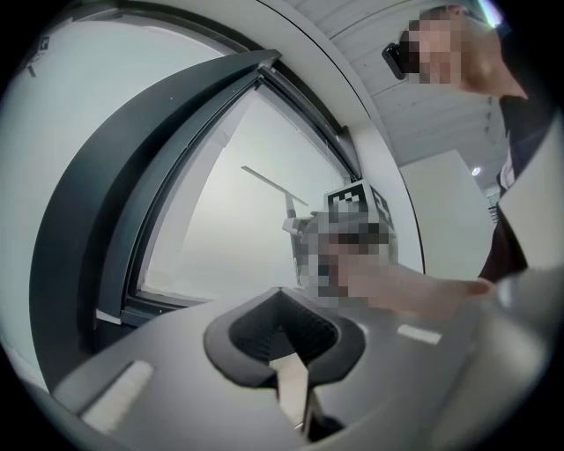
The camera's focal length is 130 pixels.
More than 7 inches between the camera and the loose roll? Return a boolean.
The camera can't see the loose roll from here.
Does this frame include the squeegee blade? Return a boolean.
true
